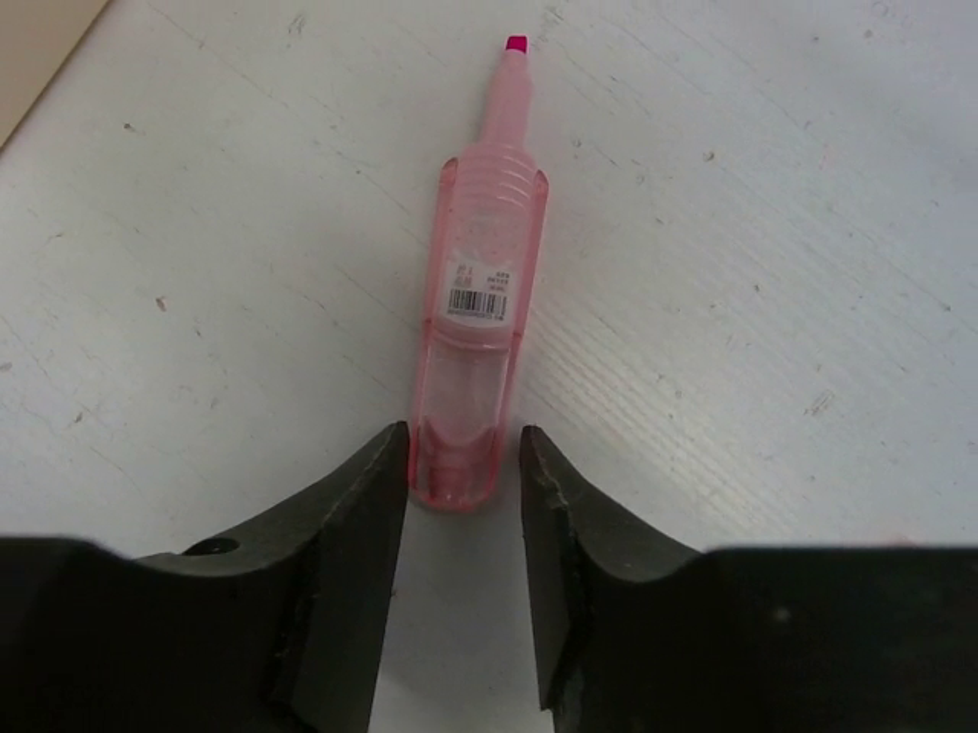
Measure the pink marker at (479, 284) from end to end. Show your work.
Real span ≈ 12.1 cm
Opposite edges: (447, 510), (515, 36)
Span in pixels = √((515 − 447)² + (510 − 36)²) = 479 px
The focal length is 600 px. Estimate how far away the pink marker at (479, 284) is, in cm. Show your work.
Depth = focal length × real span ÷ span in pixels = 600 × 12.1 ÷ 479 = 15.2 cm
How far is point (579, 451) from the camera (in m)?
0.150
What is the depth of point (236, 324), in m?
0.151
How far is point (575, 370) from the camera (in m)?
0.150
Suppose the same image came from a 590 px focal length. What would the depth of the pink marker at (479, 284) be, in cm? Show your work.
Depth = focal length × real span ÷ span in pixels = 590 × 12.1 ÷ 479 = 14.9 cm
